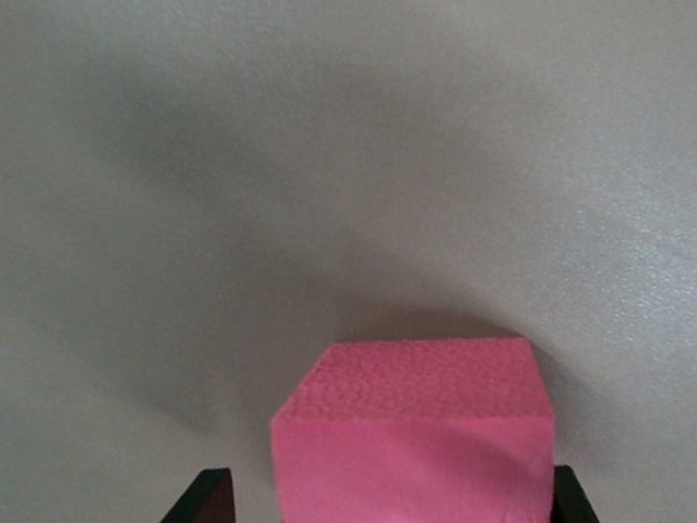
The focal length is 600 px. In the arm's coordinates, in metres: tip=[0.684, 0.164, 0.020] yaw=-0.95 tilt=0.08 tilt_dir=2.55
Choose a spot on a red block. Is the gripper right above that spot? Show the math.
Red block: pixel (416, 489)
Where the gripper would land: (387, 484)
Gap right in the image ≈ 0.012 m
Gap up in the image ≈ 0.021 m
Image right, in the arm's axes = (cos(yaw), sin(yaw)) = (cos(-0.95), sin(-0.95)) = (0.582, -0.813)
Image up, in the arm's axes = (-sin(yaw), cos(yaw)) = (0.813, 0.582)
Move = gap right × image right + gap up × image up = 0.012 × (0.582, -0.813) + 0.021 × (0.813, 0.582) = (0.024, 0.002) m
Target = tip + move = (0.684, 0.164) + (0.024, 0.002) = (0.708, 0.166) m
Distance to move = √(0.024² + 0.002²) = 0.024 m
Lined up (within 0.02 m)? 0.024 ≥ 0.02, so no
